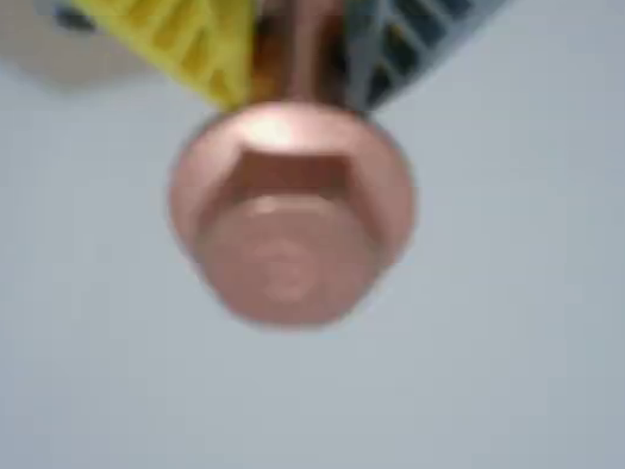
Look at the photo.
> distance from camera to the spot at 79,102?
I'd say 31.2 centimeters.
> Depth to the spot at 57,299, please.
About 36.6 centimeters.
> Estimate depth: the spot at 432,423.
Maybe 39.4 centimeters.
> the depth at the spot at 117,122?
It's 31.8 centimeters away.
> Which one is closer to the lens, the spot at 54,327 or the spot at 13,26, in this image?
It looks like the spot at 13,26 is nearer.
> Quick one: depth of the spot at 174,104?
Estimated at 31.5 centimeters.
